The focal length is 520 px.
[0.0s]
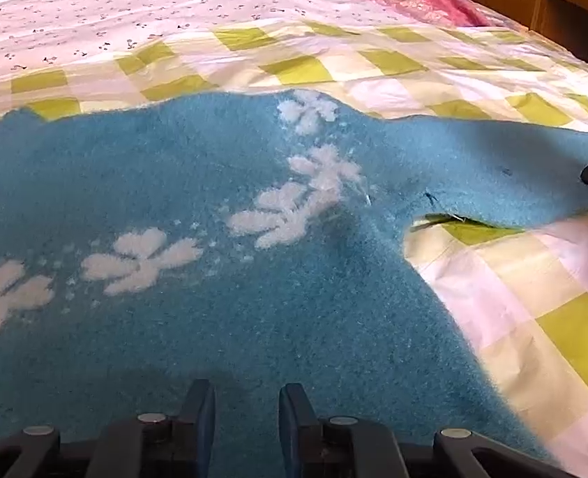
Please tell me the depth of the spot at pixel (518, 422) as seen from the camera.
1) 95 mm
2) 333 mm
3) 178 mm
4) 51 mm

3

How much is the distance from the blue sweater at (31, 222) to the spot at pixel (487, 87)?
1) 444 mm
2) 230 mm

1

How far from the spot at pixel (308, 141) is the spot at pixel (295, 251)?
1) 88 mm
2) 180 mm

1

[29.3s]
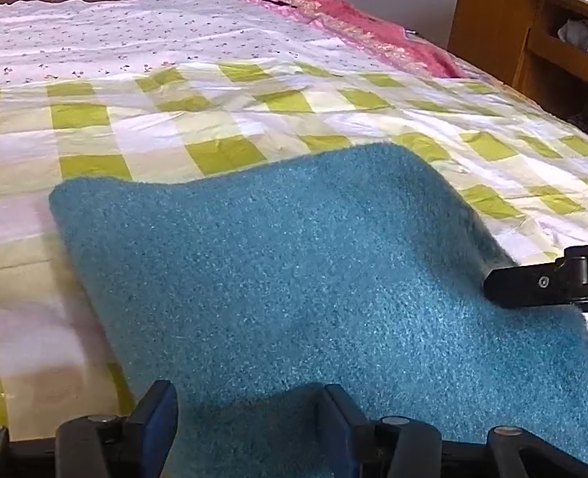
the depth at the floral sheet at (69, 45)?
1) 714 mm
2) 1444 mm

1

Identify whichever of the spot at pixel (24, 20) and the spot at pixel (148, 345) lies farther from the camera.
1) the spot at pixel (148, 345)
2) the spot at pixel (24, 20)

2

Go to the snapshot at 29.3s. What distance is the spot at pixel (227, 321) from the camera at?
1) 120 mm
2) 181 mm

2

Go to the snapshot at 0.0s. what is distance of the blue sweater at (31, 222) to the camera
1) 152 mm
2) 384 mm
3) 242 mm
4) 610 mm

3

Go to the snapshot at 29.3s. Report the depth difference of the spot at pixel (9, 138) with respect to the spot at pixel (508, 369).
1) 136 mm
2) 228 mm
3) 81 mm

2

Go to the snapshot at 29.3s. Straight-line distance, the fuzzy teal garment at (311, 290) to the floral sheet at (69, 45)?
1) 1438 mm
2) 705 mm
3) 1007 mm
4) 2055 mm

2

